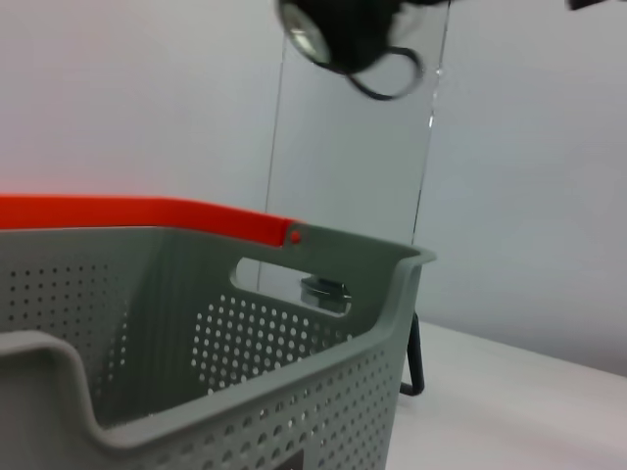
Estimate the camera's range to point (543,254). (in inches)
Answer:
around 35.1 inches
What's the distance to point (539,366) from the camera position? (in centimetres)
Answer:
around 79.7 centimetres
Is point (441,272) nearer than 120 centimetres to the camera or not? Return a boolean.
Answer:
true
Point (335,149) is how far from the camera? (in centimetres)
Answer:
around 74.5 centimetres
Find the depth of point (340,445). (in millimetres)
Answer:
around 309 millimetres
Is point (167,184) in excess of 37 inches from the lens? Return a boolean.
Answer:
false
